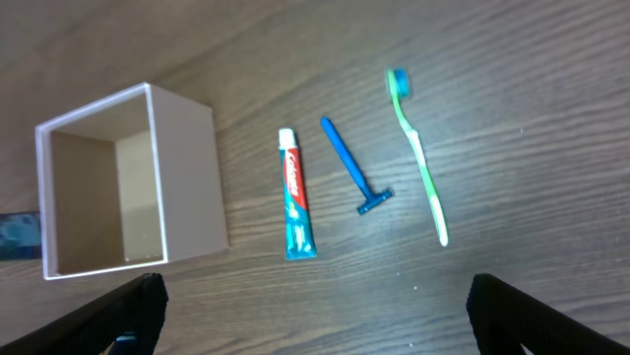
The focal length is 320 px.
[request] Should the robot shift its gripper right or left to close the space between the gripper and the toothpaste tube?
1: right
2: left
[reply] 2
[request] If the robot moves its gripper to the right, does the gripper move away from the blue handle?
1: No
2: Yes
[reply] 1
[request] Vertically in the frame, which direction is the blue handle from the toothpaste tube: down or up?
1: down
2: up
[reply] 2
